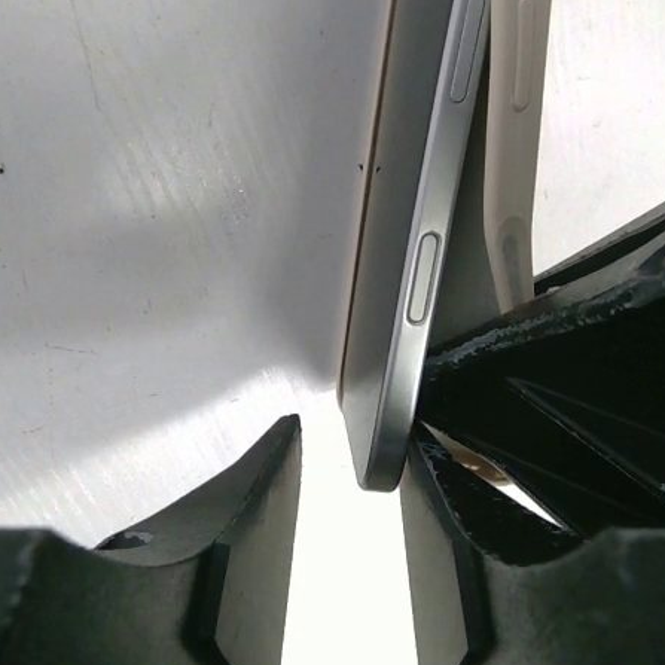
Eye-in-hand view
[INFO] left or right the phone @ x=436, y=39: right
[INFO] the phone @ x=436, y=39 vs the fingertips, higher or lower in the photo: higher
